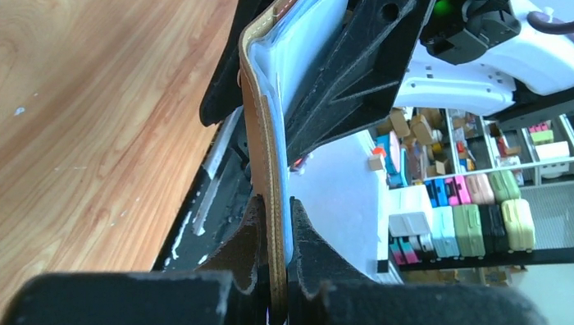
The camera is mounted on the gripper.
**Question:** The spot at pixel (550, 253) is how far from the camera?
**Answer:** 3754 mm.

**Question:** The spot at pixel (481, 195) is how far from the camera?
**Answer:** 3999 mm.

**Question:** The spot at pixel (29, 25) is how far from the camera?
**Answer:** 225 mm.

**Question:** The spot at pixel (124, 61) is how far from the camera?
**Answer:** 287 mm.

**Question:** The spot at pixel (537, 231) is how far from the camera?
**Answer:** 3931 mm.

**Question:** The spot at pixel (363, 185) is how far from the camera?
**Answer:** 792 mm.

